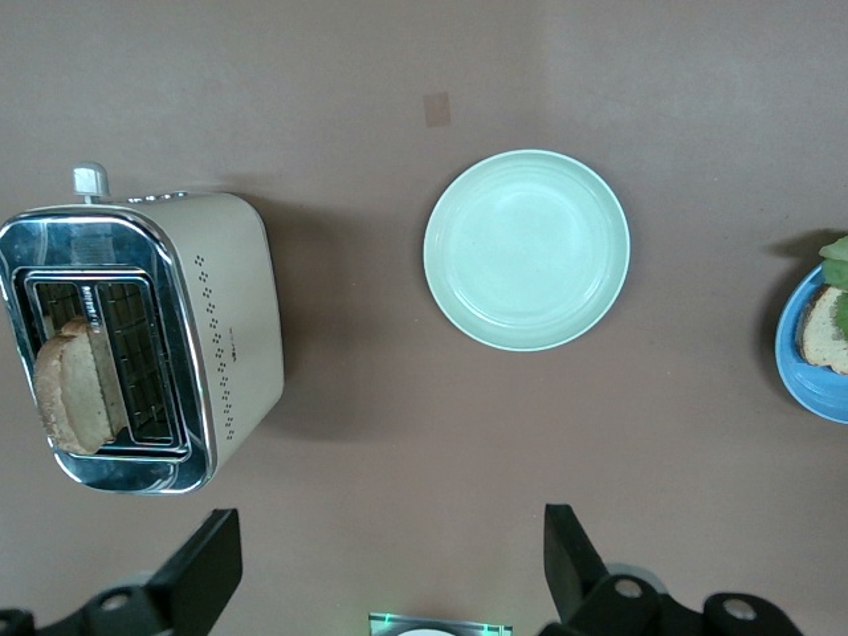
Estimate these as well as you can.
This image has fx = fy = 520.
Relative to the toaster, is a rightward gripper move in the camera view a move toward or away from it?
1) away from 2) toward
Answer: 1
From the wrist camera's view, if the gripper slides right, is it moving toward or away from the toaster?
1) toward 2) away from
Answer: 2
